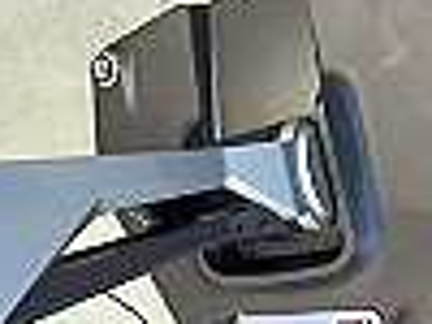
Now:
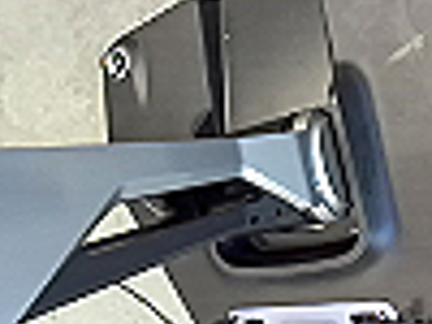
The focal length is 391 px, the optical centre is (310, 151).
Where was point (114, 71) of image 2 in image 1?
[102, 78]
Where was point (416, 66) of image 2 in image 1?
[402, 76]
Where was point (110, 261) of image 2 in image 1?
[88, 273]
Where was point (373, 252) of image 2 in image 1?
[360, 261]
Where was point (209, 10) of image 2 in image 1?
[198, 19]
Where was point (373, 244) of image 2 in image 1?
[360, 252]
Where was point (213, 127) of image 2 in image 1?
[201, 135]
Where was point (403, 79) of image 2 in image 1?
[389, 89]
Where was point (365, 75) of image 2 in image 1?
[351, 84]
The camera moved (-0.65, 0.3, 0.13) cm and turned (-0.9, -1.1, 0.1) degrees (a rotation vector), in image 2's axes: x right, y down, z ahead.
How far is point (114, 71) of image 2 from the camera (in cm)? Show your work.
Match in image 1: (102, 78)
Lens distortion: small
Without the rotation = (102, 78) rotated by (0.9, 1.1, -0.1) degrees = (111, 73)
Shift in x = 111 - 114 = -3 px, too small to triangulate
Estimated depth ≈ 63.2 cm
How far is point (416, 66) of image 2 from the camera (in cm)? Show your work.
Match in image 1: (402, 76)
Lens distortion: small
Without the rotation = (402, 76) rotated by (0.9, 1.1, -0.1) degrees = (410, 69)
Shift in x = 410 - 416 = -6 px, too small to triangulate
Estimated depth ≈ 41.6 cm
